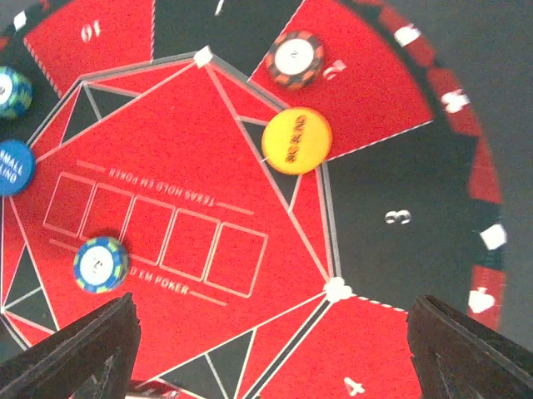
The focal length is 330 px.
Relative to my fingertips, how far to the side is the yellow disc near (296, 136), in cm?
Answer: 1.8 to the right
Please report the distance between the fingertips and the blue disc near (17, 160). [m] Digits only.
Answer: 0.287
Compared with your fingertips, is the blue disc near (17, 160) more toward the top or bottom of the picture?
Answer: top
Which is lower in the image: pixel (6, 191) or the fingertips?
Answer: the fingertips
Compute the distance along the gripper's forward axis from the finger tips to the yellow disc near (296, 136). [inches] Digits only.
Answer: 6.2
